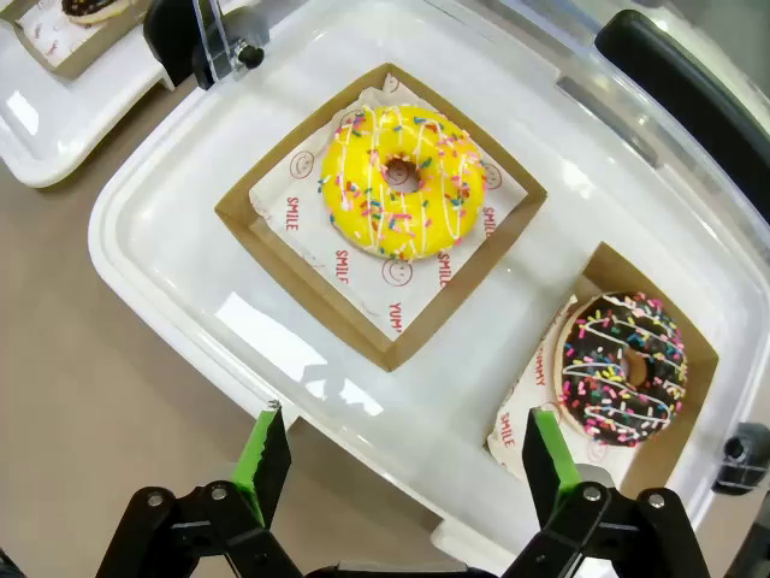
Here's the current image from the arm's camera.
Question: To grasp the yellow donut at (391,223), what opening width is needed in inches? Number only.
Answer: 3.6

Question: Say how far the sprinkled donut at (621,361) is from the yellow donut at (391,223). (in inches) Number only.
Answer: 6.0

